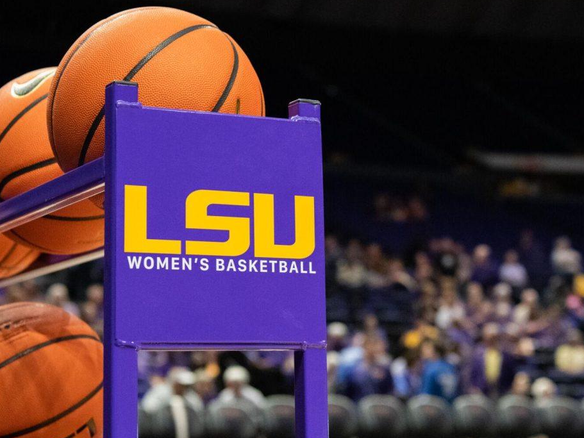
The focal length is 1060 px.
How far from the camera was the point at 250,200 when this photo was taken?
197 cm

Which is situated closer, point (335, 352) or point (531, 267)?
point (335, 352)

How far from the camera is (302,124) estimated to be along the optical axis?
2.05 m

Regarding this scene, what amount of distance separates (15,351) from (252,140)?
0.95 metres

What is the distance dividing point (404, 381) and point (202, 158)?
9.12 m

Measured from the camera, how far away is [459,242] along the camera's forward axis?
1725 cm

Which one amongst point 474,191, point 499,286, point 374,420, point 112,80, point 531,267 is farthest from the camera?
point 474,191

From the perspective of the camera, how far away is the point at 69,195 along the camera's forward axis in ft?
6.63

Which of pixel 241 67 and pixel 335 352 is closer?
pixel 241 67

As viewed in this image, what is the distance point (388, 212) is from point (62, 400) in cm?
1500

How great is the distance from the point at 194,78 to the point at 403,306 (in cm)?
1183

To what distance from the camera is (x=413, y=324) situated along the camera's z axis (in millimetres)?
13280

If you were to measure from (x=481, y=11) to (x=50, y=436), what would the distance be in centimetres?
1582

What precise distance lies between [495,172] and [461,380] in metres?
9.28

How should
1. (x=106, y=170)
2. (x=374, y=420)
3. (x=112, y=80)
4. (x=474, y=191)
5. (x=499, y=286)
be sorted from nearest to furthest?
(x=106, y=170), (x=112, y=80), (x=374, y=420), (x=499, y=286), (x=474, y=191)

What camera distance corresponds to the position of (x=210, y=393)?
9883 millimetres

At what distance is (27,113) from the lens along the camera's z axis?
2649mm

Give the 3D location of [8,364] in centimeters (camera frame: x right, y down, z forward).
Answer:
(-68, 35, 253)

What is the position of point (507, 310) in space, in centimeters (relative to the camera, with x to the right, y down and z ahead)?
(257, 109, 1275)

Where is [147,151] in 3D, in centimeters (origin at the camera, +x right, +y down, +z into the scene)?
(-26, -12, 189)

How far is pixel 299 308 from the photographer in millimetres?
1970

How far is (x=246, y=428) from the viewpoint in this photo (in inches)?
353
